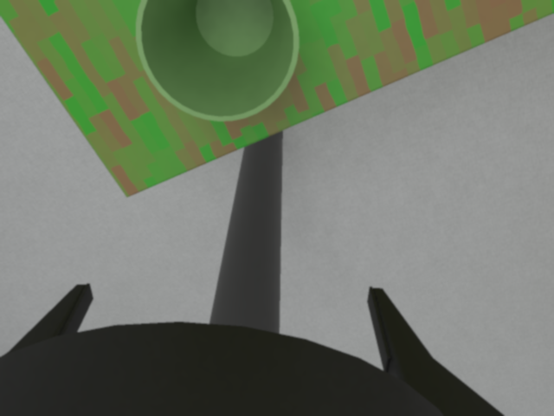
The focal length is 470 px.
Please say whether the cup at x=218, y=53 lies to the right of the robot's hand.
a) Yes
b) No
b

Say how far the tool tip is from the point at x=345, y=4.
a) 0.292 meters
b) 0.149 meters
a

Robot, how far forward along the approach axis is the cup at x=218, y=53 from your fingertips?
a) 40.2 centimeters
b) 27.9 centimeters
b

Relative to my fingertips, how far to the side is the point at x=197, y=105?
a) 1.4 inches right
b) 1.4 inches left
b

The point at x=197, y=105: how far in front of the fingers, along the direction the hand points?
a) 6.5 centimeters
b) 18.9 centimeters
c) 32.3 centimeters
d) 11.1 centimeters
b

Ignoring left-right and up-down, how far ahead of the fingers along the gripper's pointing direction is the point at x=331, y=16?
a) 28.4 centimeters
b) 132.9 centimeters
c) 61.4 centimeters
a

